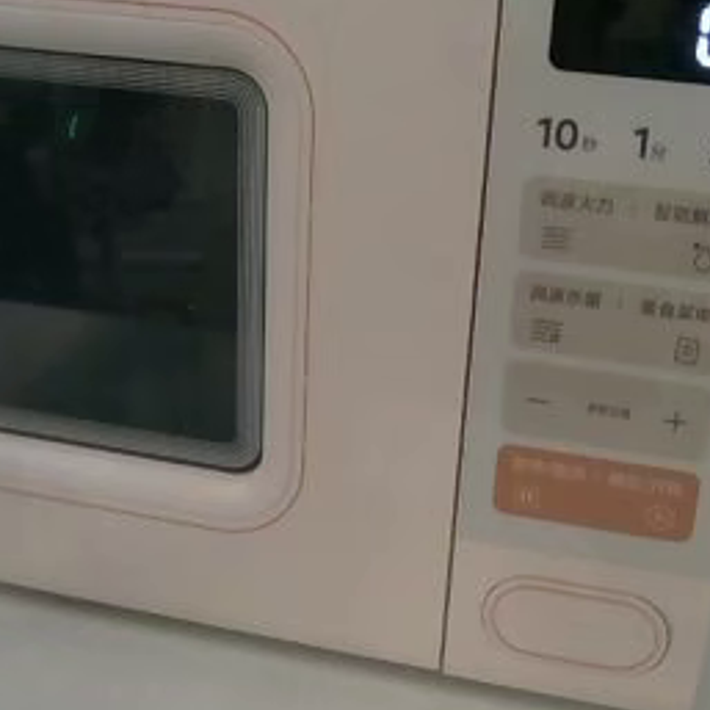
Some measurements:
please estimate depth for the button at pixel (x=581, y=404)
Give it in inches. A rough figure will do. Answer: About 12 in
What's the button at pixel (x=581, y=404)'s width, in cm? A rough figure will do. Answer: About 2 cm
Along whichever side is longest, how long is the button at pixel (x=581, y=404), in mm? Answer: About 57 mm
